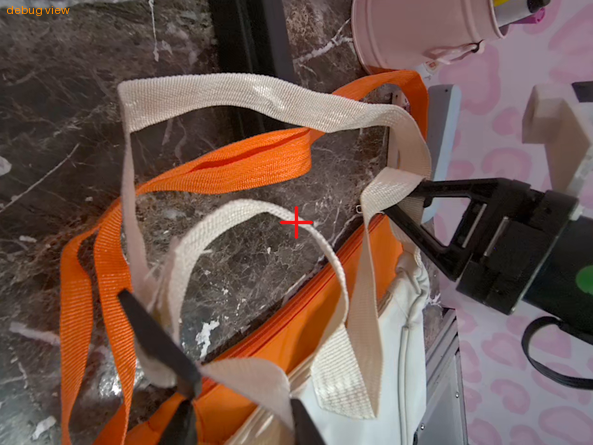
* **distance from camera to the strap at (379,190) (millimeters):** 251
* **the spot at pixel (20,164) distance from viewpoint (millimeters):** 133
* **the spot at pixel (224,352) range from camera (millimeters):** 223
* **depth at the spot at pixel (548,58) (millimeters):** 477
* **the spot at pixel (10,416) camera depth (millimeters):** 128
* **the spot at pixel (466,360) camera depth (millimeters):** 643
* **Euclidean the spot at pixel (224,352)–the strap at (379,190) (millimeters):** 157
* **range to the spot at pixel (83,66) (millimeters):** 155
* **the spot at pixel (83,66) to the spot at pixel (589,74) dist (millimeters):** 557
